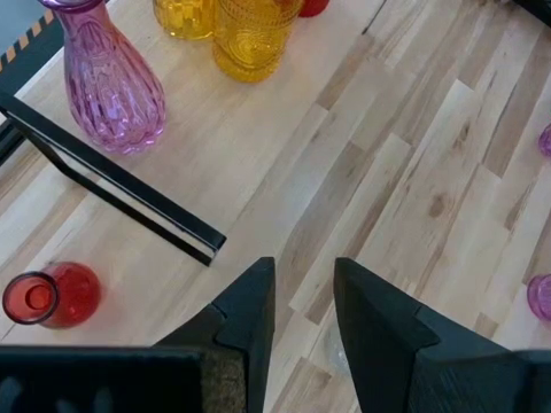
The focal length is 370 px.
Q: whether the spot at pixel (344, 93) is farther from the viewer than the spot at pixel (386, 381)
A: yes
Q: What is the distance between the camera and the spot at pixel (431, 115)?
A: around 54.3 cm
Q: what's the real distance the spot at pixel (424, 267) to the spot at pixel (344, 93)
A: around 26.1 cm
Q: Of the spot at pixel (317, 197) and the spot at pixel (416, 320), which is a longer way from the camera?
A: the spot at pixel (317, 197)
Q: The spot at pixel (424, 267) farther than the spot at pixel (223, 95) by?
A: around 16.1 cm
